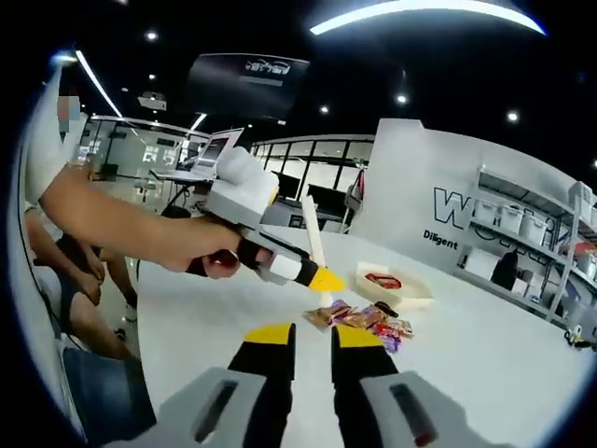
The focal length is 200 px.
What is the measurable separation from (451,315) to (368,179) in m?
2.721

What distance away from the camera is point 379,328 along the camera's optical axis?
24.8 centimetres

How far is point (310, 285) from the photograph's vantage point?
0.208 m

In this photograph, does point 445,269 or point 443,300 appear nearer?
point 443,300

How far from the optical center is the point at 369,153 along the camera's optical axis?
132.96 inches

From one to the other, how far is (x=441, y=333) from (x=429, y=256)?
2.417m

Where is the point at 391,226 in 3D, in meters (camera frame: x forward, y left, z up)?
(2.609, -1.154, 0.140)

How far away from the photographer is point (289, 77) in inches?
25.08

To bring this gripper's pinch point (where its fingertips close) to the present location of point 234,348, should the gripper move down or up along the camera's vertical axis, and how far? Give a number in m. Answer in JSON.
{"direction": "down", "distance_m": 0.055}

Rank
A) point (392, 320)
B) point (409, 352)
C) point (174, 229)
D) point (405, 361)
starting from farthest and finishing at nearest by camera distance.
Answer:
1. point (392, 320)
2. point (409, 352)
3. point (405, 361)
4. point (174, 229)

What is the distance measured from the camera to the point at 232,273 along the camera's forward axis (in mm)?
210

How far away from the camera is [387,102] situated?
7.618 feet

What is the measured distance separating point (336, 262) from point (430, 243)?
2.303m

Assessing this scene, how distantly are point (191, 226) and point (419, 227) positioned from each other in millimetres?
2720

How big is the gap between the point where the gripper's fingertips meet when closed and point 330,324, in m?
0.129

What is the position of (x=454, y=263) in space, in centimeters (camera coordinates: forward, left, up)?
(159.0, -147.5, -27.8)

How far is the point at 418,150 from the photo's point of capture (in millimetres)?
2322

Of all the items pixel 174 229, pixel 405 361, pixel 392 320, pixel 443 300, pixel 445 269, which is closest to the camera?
pixel 174 229

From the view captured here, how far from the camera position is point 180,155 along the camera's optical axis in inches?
166.08

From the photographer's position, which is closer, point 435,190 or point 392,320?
point 392,320

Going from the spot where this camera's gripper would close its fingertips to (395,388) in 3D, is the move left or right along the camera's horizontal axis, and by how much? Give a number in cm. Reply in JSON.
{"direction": "right", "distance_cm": 1.8}

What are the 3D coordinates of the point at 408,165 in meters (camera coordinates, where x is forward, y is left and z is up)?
(2.430, -1.407, 1.008)

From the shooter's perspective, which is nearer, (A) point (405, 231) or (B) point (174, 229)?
(B) point (174, 229)

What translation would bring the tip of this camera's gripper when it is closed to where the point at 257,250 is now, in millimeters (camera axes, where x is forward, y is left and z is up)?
(58, 61, 41)

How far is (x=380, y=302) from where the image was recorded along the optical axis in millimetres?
330

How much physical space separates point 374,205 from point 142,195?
4.300m

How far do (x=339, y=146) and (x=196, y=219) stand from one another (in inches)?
163.46
